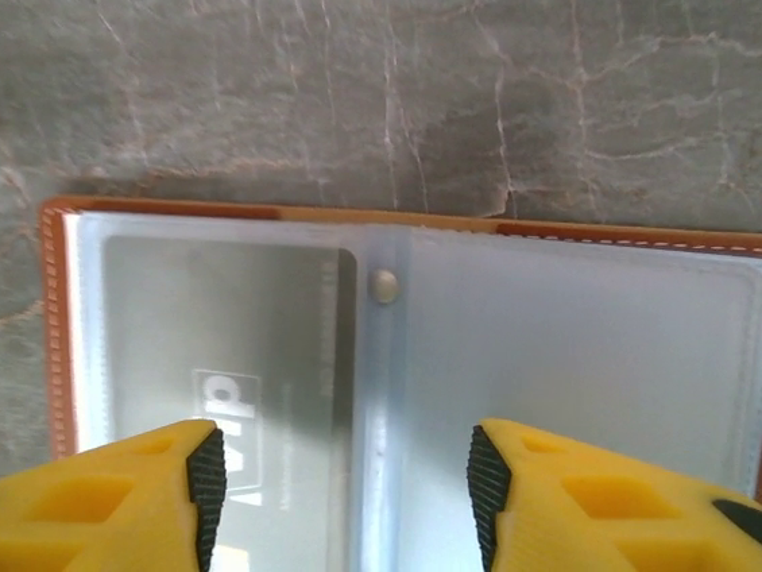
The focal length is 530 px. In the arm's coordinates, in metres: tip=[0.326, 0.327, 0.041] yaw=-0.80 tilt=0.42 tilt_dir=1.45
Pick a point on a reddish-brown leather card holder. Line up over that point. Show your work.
Reddish-brown leather card holder: at (556, 316)
Spot straight below the gripper: (361, 414)
Gap right in the image ≈ 0.035 m
Gap up in the image ≈ 0.020 m
Image right, in the arm's axes = (cos(yaw), sin(yaw)) = (cos(-0.80), sin(-0.80)) = (0.697, -0.717)
Image up, in the arm's axes = (-sin(yaw), cos(yaw)) = (0.717, 0.697)
Move = gap right × image right + gap up × image up = 0.035 × (0.697, -0.717) + 0.020 × (0.717, 0.697) = (0.039, -0.011) m
Goal = tip + move = (0.326, 0.327) + (0.039, -0.011) = (0.365, 0.316) m
Distance to move = √(0.039² + (-0.011)²) = 0.041 m
Lined up to begin with (within 0.02 m)? 0.041 ≥ 0.02, so no
